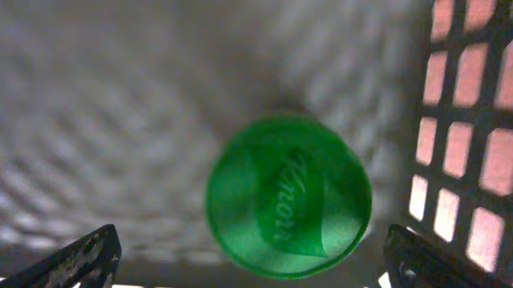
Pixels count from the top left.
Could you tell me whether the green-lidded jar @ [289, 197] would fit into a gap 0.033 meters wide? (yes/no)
No.
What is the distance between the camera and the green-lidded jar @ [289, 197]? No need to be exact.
It's roughly 10 centimeters from the lens.
